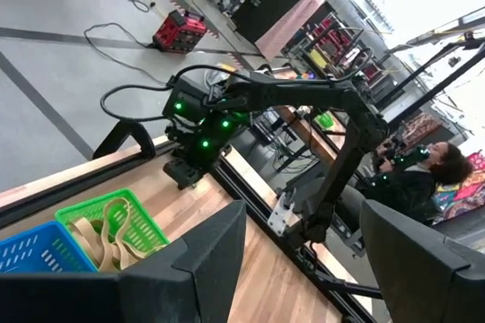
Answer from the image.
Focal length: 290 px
Measure the sideways offset of the green basket at (145, 237) from the jaws. Tell me briefly.
218 mm to the left, more or less.
To point the jaws dead-on at the blue basket at (41, 250), how much should they move horizontally and vertically in the gripper frame? Tell me briefly.
Roughly 298 mm to the left and 161 mm down.
What is the projected distance from the fingertips to the green basket at (145, 237) along the approach direction? Answer in a sentence.
I'd say 283 mm.
What's the approach-axis offset to the blue basket at (41, 250) from the fingertips? Answer in a sentence.
That'd be 192 mm.
Identify whether the end effector should move up or down in the wrist image to point at the green basket at (145, 237). Tell me briefly.
Looks like down.
